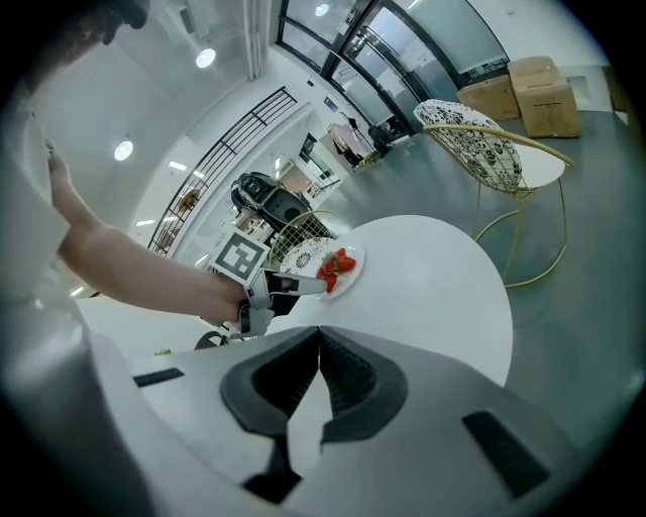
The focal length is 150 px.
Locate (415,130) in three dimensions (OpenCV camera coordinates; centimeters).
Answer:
(202.0, -268.5, 244.0)

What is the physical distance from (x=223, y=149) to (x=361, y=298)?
203.53 inches

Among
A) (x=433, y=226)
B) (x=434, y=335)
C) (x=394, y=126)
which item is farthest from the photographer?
(x=394, y=126)

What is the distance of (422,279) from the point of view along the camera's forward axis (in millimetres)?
191

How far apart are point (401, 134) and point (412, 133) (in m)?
0.270

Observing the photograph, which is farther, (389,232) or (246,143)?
(246,143)

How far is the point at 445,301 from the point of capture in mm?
148

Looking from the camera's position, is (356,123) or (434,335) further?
(356,123)

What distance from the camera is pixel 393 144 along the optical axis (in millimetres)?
3027

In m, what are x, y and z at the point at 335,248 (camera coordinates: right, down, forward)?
(0.040, -0.017, 0.440)

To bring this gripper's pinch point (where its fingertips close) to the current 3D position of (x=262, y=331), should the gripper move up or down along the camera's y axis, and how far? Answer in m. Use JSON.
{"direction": "down", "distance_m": 0.074}

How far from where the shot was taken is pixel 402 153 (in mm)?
2450

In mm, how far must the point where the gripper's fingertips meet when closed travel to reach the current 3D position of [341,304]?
182

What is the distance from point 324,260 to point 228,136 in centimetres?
511.2

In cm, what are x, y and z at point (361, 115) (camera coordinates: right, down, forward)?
(97.5, -339.8, 288.5)

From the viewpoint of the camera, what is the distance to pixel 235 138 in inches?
130.29

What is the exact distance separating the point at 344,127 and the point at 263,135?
7.164 ft

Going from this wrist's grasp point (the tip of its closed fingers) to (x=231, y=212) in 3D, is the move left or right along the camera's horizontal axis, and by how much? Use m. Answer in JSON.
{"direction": "left", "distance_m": 2.586}

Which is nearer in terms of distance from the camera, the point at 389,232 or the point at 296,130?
the point at 389,232

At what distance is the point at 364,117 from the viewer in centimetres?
291.5

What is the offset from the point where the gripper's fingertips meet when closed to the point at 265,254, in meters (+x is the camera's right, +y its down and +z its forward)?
(-0.072, -0.053, 0.102)

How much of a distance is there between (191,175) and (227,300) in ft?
17.132

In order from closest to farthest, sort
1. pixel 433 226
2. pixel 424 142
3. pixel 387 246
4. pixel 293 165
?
1. pixel 433 226
2. pixel 387 246
3. pixel 424 142
4. pixel 293 165

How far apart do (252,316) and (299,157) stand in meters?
6.049

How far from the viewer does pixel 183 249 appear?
3.670 meters

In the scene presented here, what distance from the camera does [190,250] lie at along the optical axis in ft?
12.390

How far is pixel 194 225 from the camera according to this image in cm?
360.7
